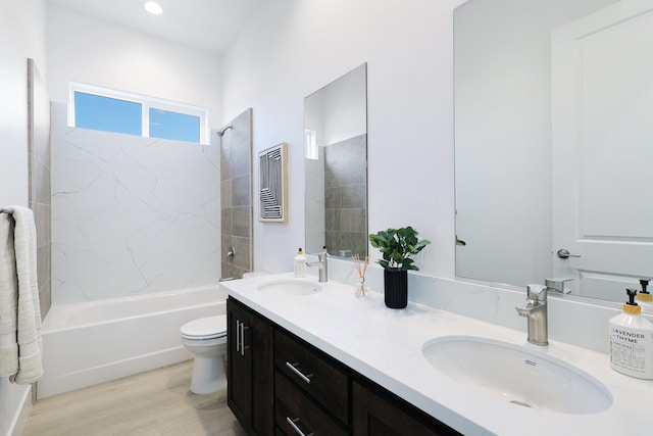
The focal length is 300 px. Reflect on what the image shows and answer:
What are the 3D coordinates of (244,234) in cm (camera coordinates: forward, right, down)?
(300, -82, 16)

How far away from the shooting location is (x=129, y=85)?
304 centimetres

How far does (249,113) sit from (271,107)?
43cm

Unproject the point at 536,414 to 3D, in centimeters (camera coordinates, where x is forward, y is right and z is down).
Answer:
(58, 41, 38)

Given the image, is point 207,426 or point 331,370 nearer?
point 331,370

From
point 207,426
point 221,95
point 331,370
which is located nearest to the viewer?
point 331,370

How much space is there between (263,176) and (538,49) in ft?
6.78

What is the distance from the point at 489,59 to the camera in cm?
115

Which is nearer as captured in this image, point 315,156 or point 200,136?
point 315,156

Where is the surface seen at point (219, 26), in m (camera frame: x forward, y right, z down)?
(3.02, -1.07, -1.92)

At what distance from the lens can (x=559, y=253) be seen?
0.96m

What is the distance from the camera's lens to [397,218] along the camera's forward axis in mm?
1474

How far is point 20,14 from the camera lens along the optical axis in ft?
5.92

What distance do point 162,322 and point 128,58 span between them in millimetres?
2613

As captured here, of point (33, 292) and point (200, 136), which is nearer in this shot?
point (33, 292)

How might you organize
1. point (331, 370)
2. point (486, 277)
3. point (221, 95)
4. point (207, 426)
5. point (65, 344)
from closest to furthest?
point (331, 370) → point (486, 277) → point (207, 426) → point (65, 344) → point (221, 95)

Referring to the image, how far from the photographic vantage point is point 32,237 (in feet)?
4.42

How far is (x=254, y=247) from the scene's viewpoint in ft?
9.32

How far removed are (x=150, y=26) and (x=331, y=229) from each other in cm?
288

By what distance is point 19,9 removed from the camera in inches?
70.4

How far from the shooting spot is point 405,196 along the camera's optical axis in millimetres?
1429

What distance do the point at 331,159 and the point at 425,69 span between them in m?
0.76

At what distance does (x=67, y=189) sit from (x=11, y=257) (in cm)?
202
